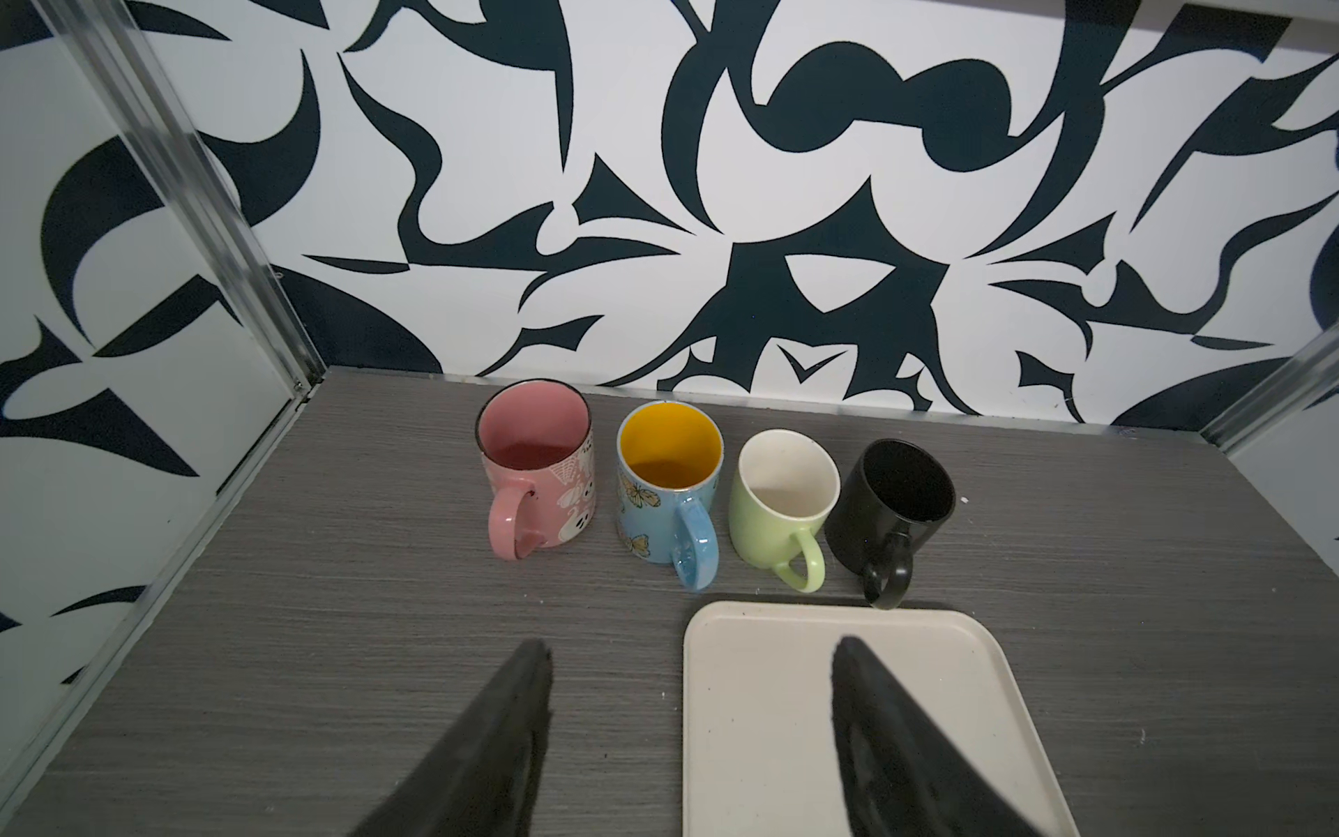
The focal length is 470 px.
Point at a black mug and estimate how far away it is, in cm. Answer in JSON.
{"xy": [909, 478], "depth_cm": 43.4}
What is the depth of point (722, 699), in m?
0.356
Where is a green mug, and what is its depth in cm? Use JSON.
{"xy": [788, 478], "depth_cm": 42.8}
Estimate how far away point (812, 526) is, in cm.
36.0
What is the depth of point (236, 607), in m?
0.363
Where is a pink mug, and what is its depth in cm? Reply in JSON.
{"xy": [532, 428], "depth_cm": 40.6}
